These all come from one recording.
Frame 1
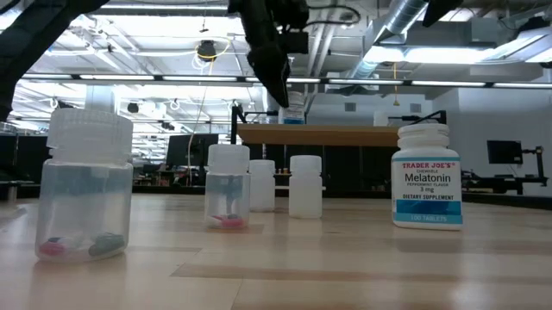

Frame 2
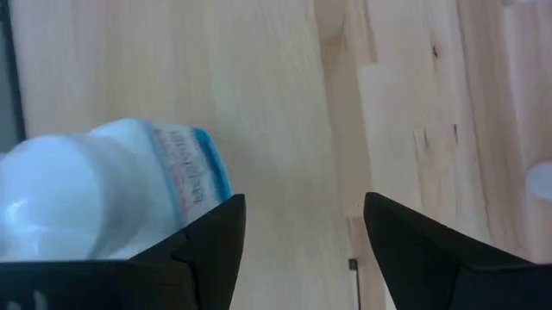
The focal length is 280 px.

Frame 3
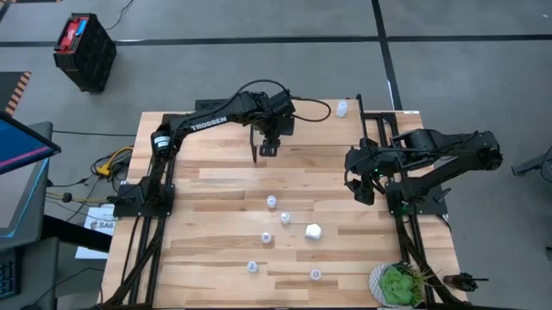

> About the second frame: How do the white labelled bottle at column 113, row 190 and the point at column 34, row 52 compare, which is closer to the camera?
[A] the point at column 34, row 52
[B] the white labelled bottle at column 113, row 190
[B]
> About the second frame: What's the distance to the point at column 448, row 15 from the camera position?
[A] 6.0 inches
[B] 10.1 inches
[B]
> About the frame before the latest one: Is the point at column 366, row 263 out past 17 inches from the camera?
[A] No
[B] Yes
[A]
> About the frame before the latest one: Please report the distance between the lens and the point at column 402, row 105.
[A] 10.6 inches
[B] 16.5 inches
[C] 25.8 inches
[A]
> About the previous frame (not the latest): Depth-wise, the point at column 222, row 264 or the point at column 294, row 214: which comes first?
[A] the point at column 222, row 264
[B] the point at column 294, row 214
[A]
